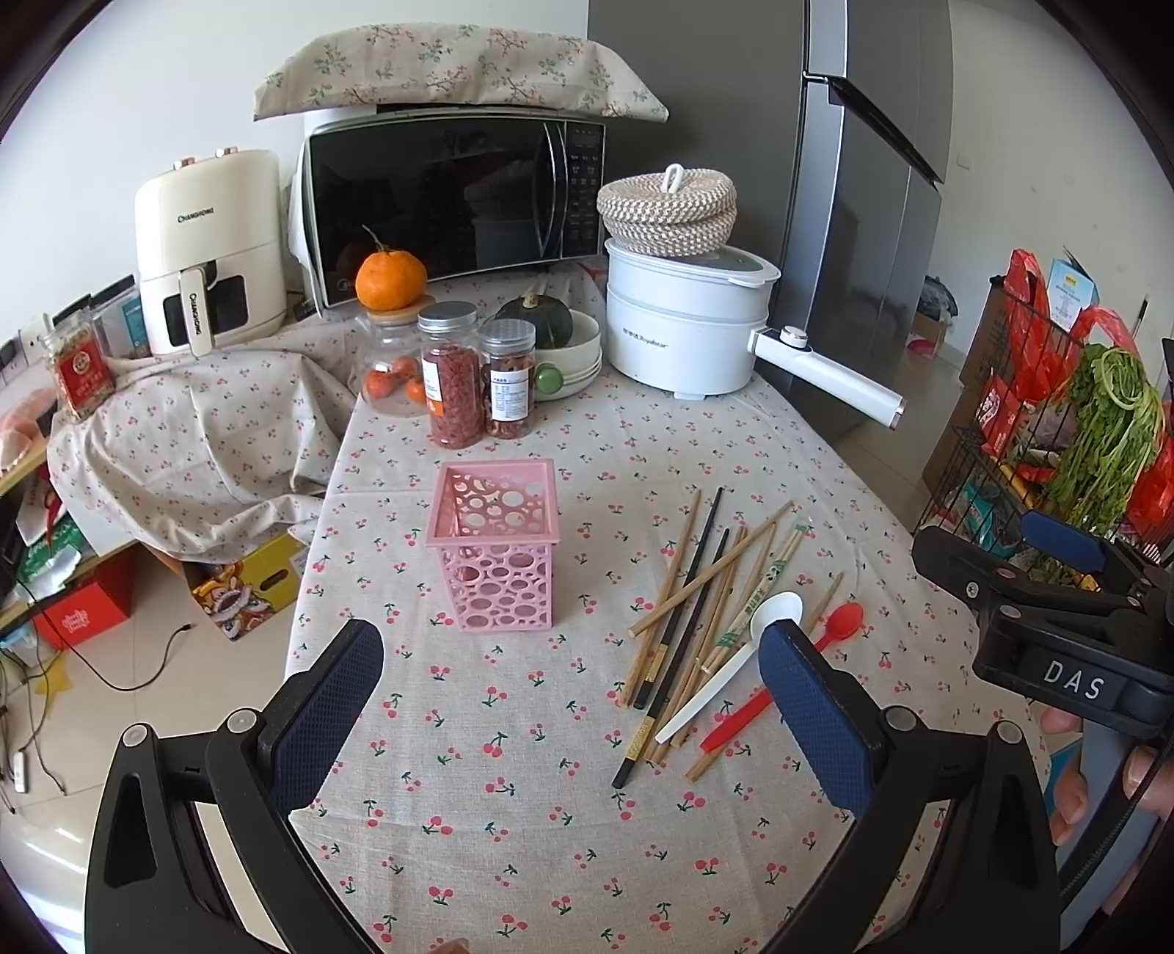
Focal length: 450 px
(1) Trading the positions of the white spoon located at column 784, row 604 and the green squash located at column 552, row 319, which of them, the green squash located at column 552, row 319 or the white spoon located at column 784, row 604, moves to the left? Format: JSON
Solution: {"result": "the white spoon"}
(2) If the green squash located at column 552, row 319 and the white spoon located at column 784, row 604 were towed in a line straight toward the camera, would the white spoon located at column 784, row 604 be in front? Format: JSON
Solution: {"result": "yes"}
(3) To place a cup beside the green squash located at column 552, row 319 on the side away from the white spoon located at column 784, row 604, should it go right or left of the green squash located at column 552, row 319 in the image? Format: JSON
Solution: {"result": "left"}
